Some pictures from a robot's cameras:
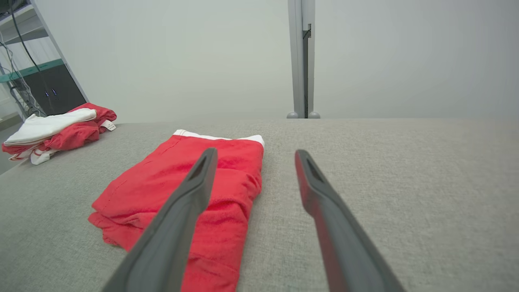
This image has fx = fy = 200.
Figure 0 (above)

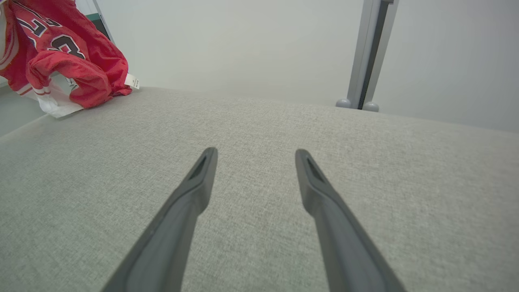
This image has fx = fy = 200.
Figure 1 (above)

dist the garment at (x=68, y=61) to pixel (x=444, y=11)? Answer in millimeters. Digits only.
683
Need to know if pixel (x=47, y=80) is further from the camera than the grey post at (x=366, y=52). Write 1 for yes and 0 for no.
0
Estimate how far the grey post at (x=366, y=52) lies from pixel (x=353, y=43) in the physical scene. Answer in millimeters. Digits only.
40
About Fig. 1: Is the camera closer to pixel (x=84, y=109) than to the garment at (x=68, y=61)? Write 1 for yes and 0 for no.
0
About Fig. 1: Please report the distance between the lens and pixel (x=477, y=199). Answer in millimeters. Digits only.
146
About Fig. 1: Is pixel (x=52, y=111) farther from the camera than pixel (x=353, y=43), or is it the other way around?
pixel (x=353, y=43)
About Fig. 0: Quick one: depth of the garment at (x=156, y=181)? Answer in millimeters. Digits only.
196
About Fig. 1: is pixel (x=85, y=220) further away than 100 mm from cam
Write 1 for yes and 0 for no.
1
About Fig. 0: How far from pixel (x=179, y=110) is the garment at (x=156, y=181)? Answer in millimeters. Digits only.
682
